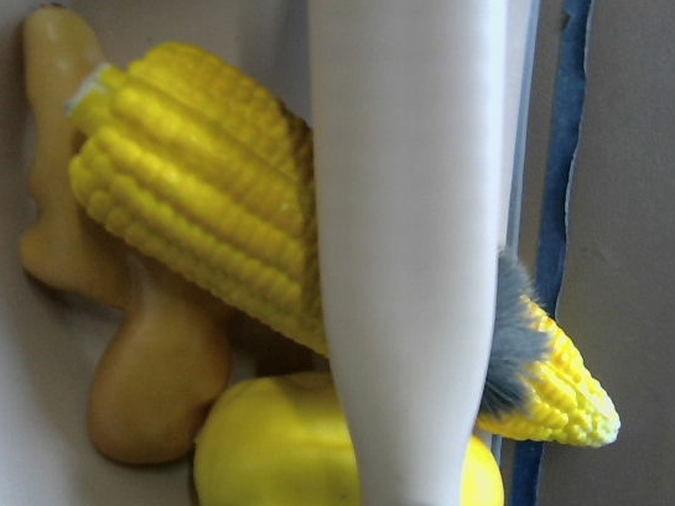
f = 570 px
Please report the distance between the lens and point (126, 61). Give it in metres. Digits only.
0.184
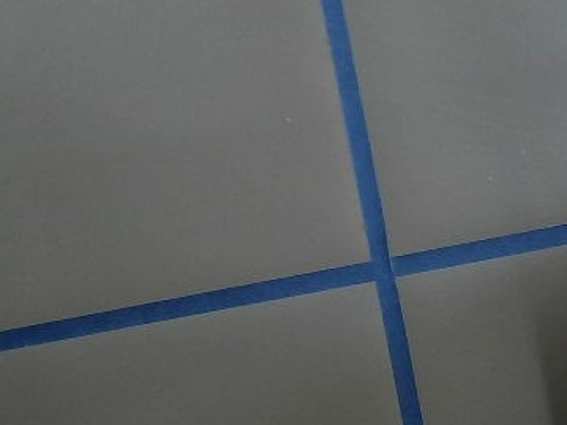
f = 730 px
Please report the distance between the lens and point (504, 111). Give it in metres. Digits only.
0.349
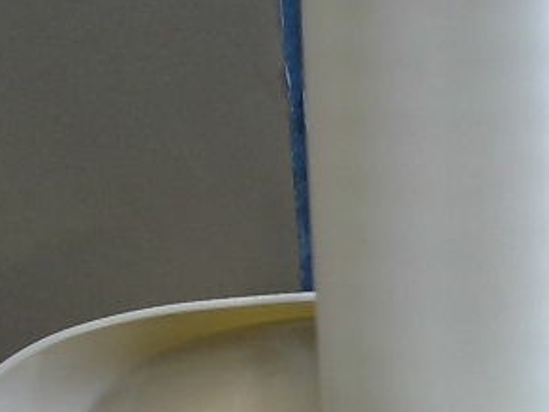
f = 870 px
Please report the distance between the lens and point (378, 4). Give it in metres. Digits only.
0.103
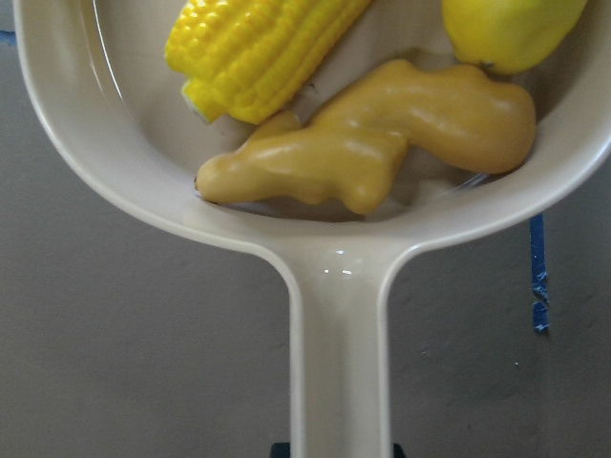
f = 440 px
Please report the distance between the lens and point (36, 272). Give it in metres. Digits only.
0.260
